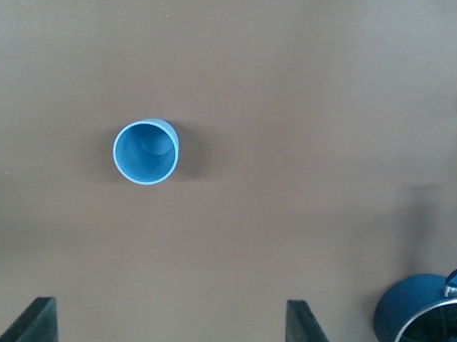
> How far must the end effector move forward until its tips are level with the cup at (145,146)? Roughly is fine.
42 cm
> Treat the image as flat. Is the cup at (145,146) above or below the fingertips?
above
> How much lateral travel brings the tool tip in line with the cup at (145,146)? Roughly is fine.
7 cm left
